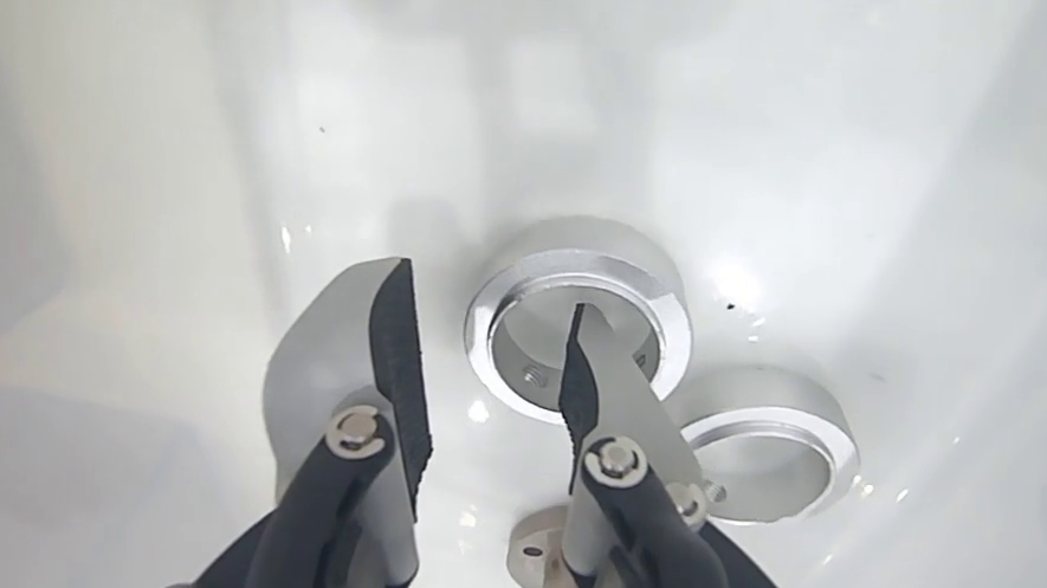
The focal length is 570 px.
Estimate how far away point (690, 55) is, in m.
0.100
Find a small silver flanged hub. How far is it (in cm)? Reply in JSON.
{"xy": [562, 264], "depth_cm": 12.1}
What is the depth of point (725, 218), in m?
0.117
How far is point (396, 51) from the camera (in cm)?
10.8
